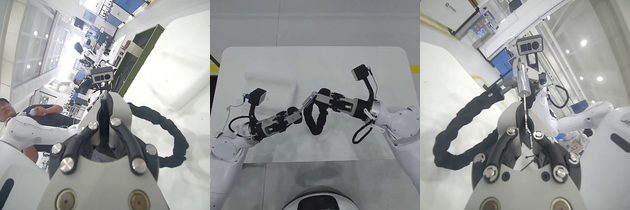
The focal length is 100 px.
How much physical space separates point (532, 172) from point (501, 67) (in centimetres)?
481.2

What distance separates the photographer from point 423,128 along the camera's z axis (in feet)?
0.742

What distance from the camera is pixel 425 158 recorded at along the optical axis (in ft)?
0.631

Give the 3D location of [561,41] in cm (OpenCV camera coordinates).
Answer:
(176.8, -308.5, 461.6)

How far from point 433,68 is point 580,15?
515.0 centimetres

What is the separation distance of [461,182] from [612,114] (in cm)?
49.9

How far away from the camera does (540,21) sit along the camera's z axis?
3.591 metres

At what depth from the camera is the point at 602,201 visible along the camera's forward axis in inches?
7.87

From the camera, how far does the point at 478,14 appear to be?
2.701m

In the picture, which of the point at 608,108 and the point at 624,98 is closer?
the point at 608,108

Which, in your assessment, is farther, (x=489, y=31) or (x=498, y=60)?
(x=498, y=60)

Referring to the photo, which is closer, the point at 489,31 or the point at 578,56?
the point at 489,31

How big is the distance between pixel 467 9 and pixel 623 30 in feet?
15.716

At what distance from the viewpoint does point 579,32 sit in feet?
12.520

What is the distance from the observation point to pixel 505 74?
8.283 ft

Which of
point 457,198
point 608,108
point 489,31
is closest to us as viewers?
point 457,198

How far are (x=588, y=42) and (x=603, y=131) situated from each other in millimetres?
4992

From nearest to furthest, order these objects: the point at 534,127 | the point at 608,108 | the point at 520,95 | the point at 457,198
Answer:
the point at 534,127, the point at 520,95, the point at 457,198, the point at 608,108

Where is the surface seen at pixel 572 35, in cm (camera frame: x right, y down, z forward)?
(208.0, -304.1, 409.0)

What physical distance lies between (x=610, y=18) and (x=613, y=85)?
2.602 m

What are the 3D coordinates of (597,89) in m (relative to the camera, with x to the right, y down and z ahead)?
(3.693, -0.782, 4.682)

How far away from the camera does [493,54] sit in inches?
161.65

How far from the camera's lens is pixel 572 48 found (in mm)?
4407
